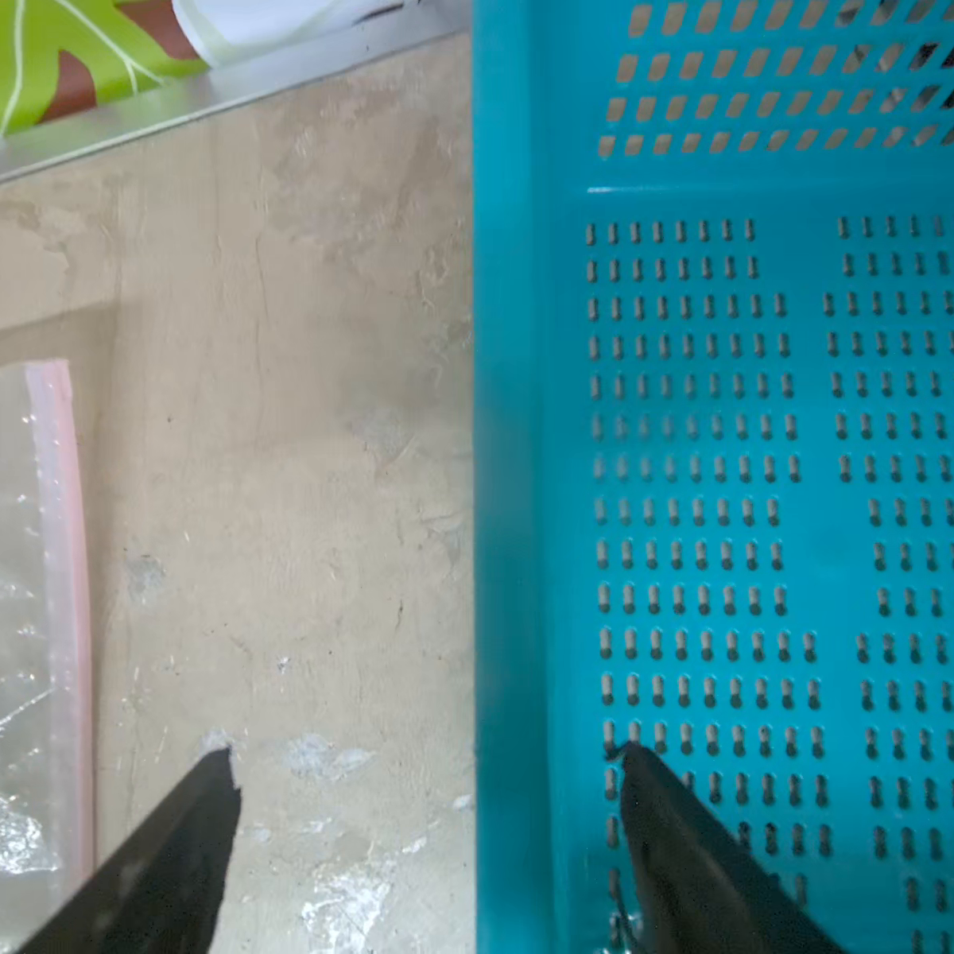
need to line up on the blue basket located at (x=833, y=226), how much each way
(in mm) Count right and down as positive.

[160, -76]

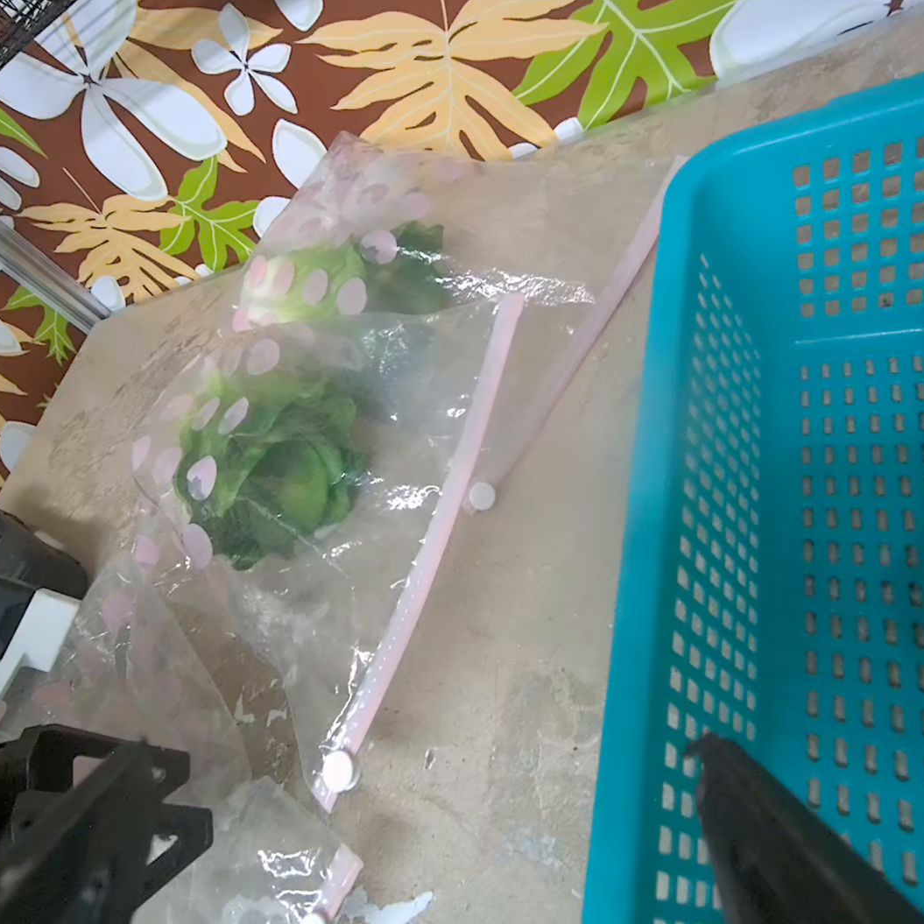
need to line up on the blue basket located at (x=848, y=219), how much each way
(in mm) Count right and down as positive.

[189, -52]

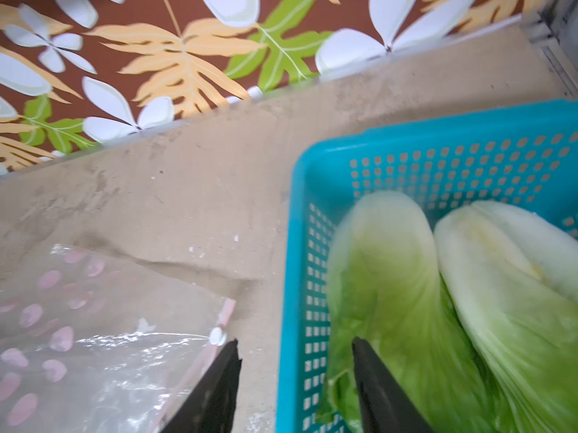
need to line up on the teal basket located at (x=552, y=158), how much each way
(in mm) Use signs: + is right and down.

[205, -40]

